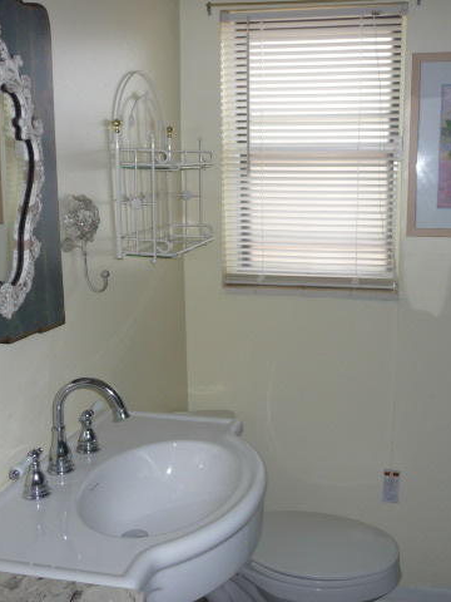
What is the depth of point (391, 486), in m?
2.188
